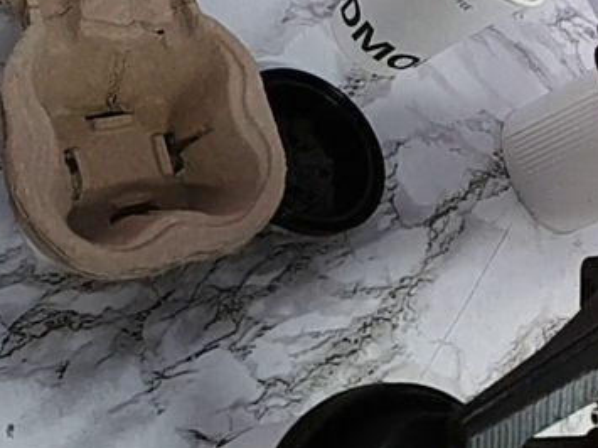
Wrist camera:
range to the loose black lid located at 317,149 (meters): 0.30
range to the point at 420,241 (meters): 0.32
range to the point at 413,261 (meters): 0.32
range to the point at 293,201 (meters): 0.28
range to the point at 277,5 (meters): 0.33
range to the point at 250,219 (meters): 0.21
